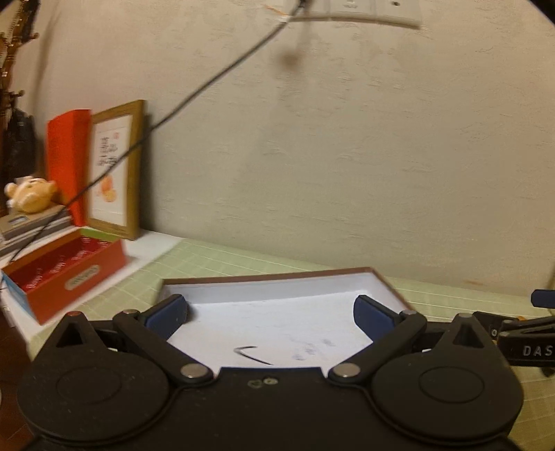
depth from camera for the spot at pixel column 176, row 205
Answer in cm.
61.4 cm
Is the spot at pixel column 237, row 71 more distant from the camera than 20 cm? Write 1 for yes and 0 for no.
1
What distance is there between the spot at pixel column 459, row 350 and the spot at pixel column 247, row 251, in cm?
50.3 cm
